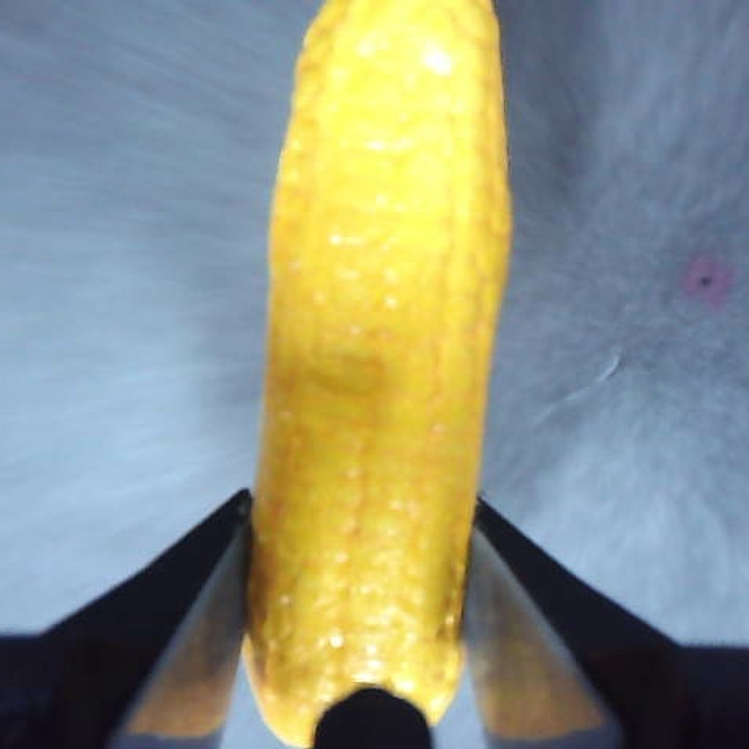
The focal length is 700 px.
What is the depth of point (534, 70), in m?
0.148
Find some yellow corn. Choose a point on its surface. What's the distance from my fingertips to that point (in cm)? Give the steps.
Where the fingertips would meet: at (362, 508), depth ≈ 13.4 cm
Yellow corn: at (390, 211), depth ≈ 10.1 cm
Ahead = object depth − fingertip depth = 10.1 − 13.4 = -3.3 cm
Right of the fingertips ≈ 0.4 cm
Down from the fingertips ≈ -4.9 cm
Total distance = √(ahead² + right² + down²) = √((-3.3)² + 0.4² + (-4.9)²) = 5.9 cm
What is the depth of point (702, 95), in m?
0.146
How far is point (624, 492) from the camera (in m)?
0.171
